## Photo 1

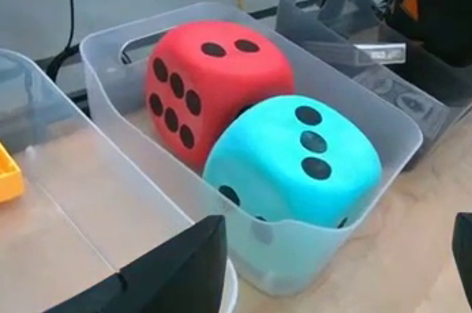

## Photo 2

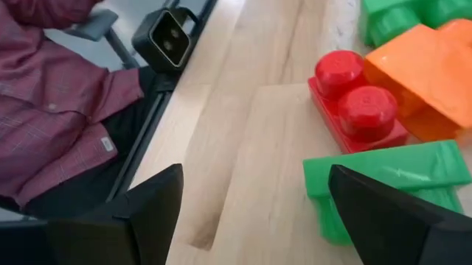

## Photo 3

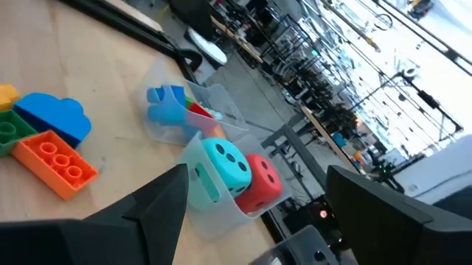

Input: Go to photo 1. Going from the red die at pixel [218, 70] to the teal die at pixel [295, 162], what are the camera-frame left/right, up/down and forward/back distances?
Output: Right: 4.7 centimeters, down: 5.6 centimeters, back: 3.8 centimeters
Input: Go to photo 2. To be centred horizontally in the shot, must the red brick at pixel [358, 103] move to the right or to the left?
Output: Left
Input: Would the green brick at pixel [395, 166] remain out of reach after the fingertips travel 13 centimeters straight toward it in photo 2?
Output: No
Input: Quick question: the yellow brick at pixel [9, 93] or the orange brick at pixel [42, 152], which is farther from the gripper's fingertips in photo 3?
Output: The yellow brick
